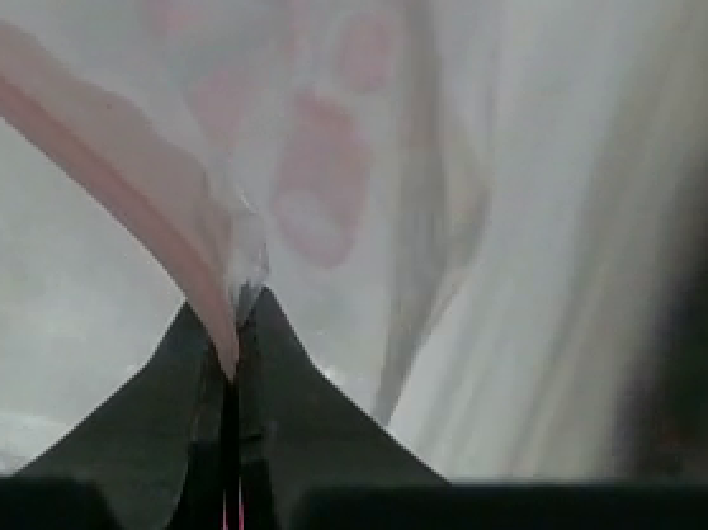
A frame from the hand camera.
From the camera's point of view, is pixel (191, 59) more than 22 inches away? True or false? false
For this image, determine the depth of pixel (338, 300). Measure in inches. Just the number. 14.1
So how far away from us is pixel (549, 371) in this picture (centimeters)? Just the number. 39.9
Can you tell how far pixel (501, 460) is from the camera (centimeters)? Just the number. 39.6
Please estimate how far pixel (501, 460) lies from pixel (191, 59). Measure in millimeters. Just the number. 194
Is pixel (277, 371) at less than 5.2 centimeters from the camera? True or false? false
